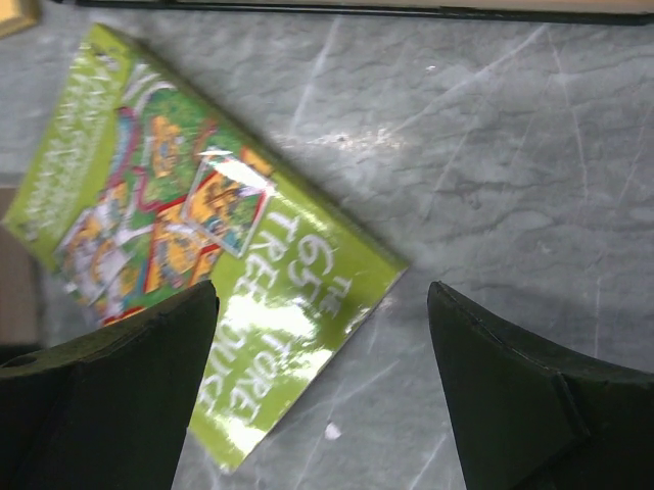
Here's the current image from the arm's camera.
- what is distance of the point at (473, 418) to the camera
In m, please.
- Approx. 0.10m.
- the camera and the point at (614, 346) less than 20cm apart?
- Yes.
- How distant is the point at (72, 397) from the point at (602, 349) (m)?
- Approx. 0.18m.
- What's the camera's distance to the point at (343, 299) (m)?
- Approx. 0.17m.
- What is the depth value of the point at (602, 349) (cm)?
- Approx. 16cm.
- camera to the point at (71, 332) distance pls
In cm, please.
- Approx. 27cm.
